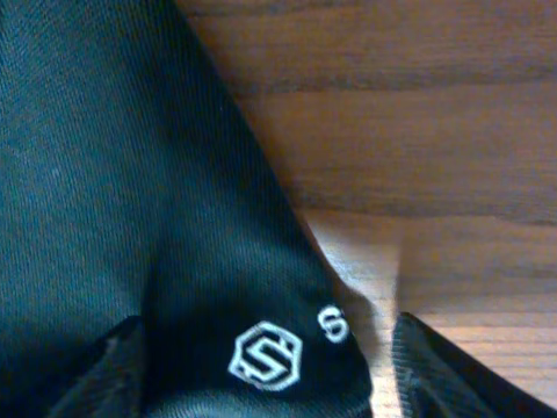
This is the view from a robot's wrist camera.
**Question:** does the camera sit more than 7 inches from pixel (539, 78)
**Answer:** no

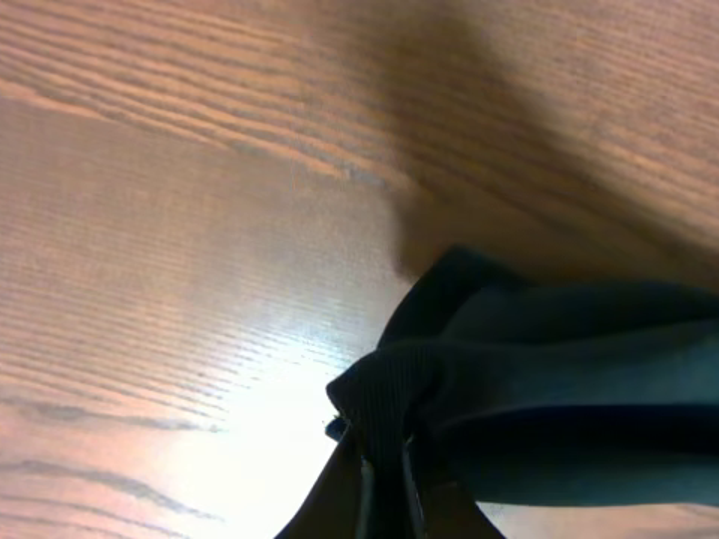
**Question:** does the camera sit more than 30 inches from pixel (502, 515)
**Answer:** no

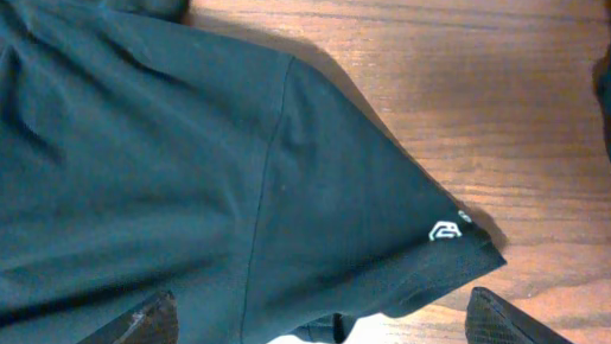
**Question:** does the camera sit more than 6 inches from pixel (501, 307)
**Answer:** no

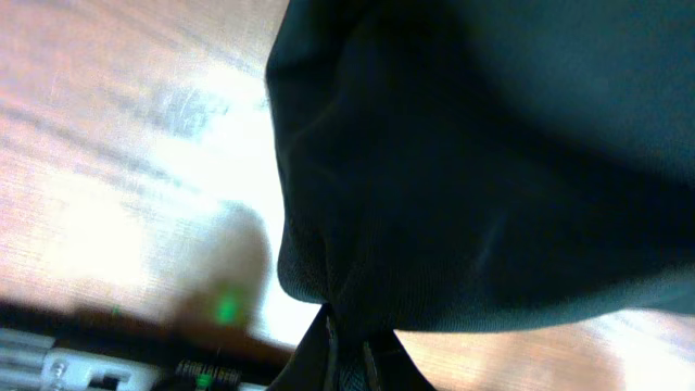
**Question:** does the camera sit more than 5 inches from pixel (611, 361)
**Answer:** yes

